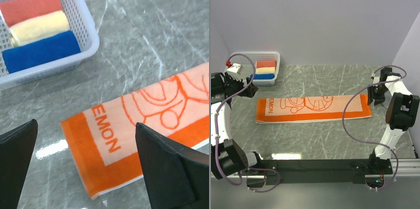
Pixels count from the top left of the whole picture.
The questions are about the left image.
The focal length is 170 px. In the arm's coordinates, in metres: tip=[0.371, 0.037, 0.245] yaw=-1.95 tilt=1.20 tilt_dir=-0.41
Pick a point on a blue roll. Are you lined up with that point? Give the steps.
Blue roll: at (41, 49)
Spot straight below the gripper: (83, 146)
Gap right in the image: about -0.092 m
Gap up in the image: about 0.188 m
Image right, in the arm's axes = (cos(yaw), sin(yaw)) = (cos(-1.95), sin(-1.95)) = (-0.370, -0.929)
Image up, in the arm's axes = (-sin(yaw), cos(yaw)) = (0.929, -0.370)
Move = gap right * image right + gap up * image up = -0.092 * (-0.370, -0.929) + 0.188 * (0.929, -0.370) = (0.209, 0.016) m
New position = tip + move = (0.371, 0.037) + (0.209, 0.016) = (0.580, 0.053) m
Distance to move = sqrt(0.209^2 + 0.016^2) = 0.210 m
Lined up (within 0.02 m)? 0.210 >= 0.02, so no
